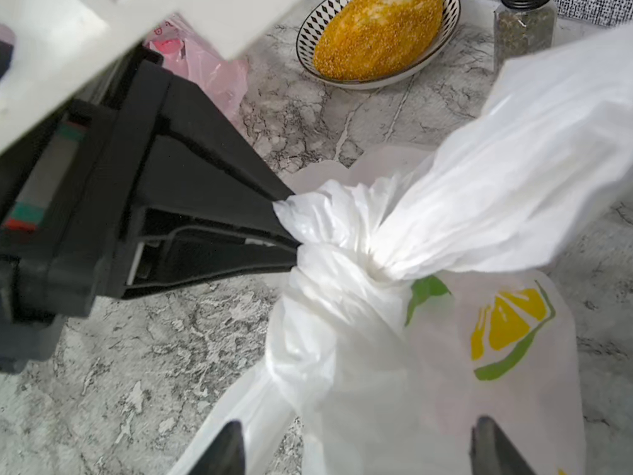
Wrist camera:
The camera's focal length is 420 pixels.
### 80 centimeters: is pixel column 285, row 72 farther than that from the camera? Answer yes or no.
No

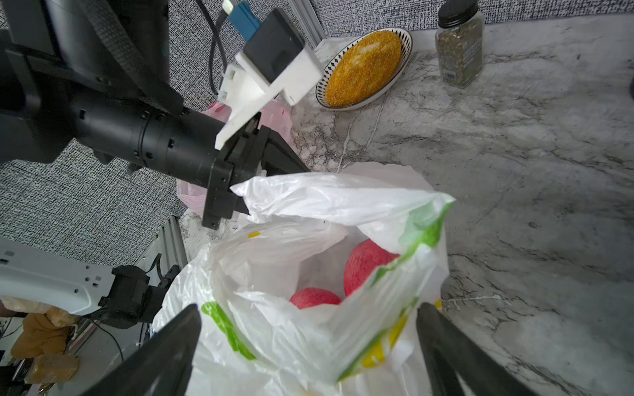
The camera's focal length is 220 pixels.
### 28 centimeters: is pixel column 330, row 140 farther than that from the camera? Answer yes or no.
Yes

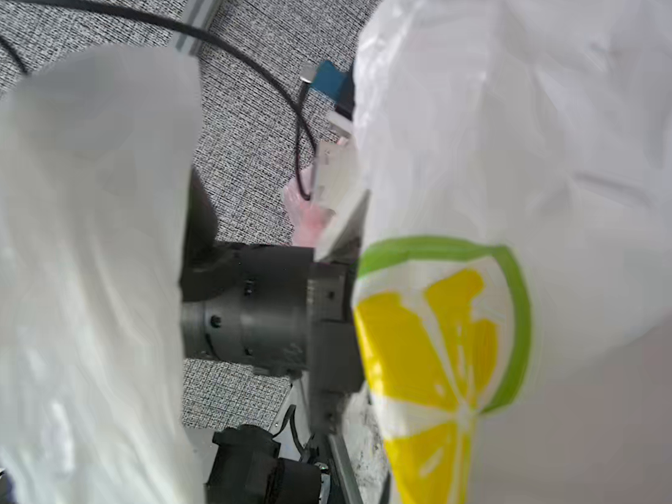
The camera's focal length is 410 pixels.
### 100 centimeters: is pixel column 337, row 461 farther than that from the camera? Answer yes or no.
No

